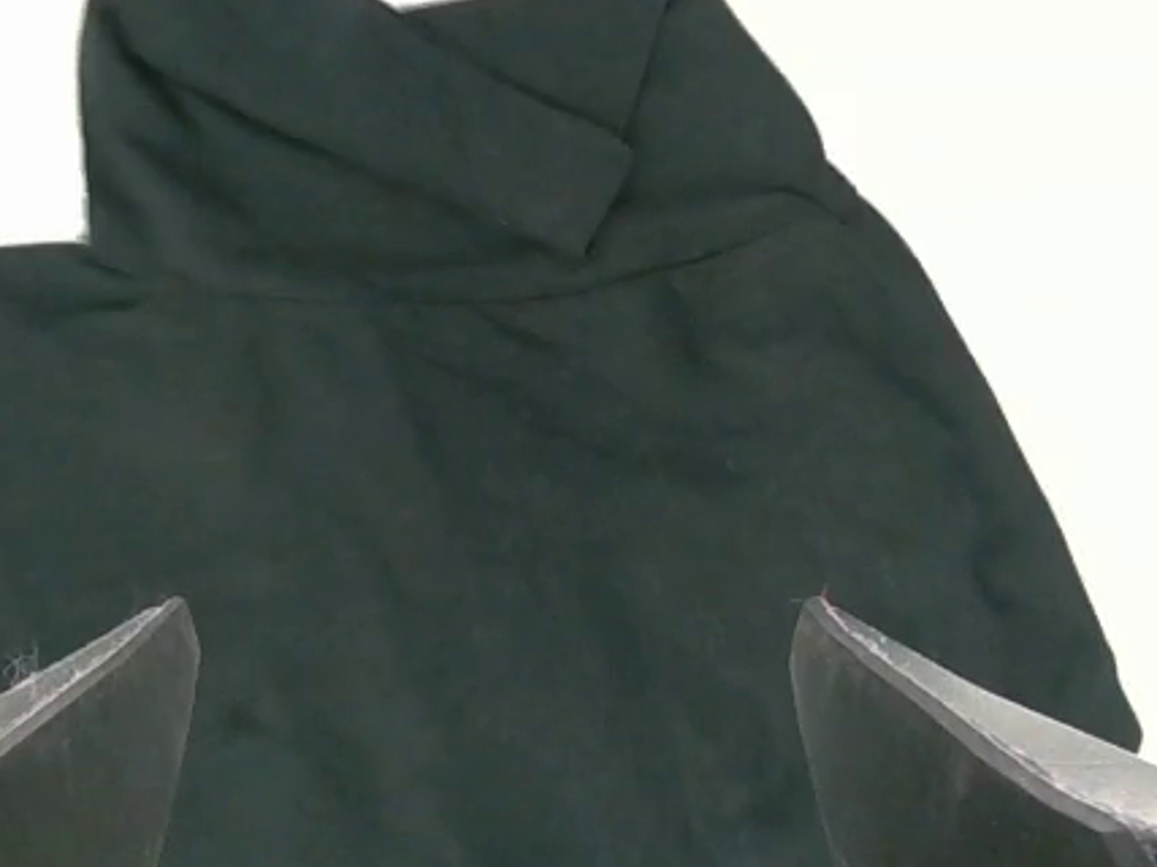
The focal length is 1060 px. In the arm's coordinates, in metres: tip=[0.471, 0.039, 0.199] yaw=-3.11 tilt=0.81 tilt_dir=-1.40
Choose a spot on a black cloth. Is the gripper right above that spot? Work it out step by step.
Black cloth: at (483, 350)
Going straight down, the gripper lands at: (583, 516)
Offset right in the picture ≈ -0.030 m
Offset up in the picture ≈ 0.051 m
Picture right, in the arm's axes = (cos(yaw), sin(yaw)) = (cos(-3.11), sin(-3.11)) = (-1.000, -0.032)
Picture up, in the arm's axes = (-sin(yaw), cos(yaw)) = (0.032, -1.000)
Move = offset right * picture right + offset up * picture up = -0.030 * (-1.000, -0.032) + 0.051 * (0.032, -1.000) = (0.032, -0.050) m
Goal = tip + move = (0.471, 0.039) + (0.032, -0.050) = (0.503, -0.011) m
Distance to move = sqrt(0.032^2 + (-0.050)^2) = 0.059 m
Lined up (within 0.02 m)? 0.059 >= 0.02, so no
